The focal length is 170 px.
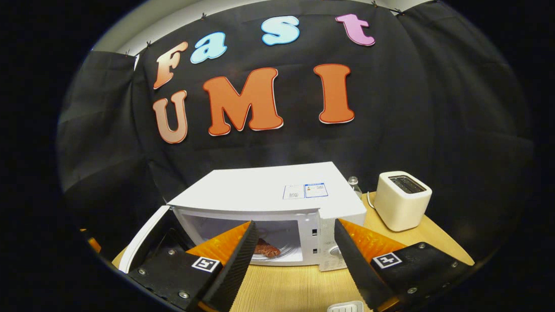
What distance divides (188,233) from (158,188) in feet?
2.967

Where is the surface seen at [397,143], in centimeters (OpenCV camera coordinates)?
(61.3, -6.7, 65.3)

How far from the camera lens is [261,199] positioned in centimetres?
31.0

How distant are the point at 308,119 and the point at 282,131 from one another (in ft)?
0.438

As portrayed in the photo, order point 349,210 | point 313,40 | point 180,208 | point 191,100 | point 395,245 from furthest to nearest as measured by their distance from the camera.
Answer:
point 191,100, point 313,40, point 180,208, point 349,210, point 395,245

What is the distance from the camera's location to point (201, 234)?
359mm

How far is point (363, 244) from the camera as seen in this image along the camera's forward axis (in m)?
0.090

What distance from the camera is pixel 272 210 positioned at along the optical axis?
0.265 m

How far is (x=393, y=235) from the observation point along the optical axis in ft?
1.153

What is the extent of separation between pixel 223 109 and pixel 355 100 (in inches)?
24.96

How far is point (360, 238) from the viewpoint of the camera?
99 millimetres

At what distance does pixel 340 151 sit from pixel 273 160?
317 mm

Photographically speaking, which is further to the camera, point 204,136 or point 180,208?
point 204,136

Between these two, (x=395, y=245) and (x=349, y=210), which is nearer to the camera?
(x=395, y=245)

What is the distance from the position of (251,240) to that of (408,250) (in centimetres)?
12.9

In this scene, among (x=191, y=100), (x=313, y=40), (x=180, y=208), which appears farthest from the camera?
(x=191, y=100)

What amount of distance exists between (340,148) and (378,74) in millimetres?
485

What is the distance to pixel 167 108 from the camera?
76.9 cm

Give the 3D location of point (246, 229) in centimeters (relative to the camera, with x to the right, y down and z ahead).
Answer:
(-3.1, 7.9, 13.7)

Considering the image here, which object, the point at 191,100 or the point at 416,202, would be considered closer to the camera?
the point at 416,202

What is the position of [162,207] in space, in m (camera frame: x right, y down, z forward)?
(-0.285, 0.145, 0.302)

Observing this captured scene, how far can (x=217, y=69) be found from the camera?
67.4 cm

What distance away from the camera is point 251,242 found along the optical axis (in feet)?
0.423
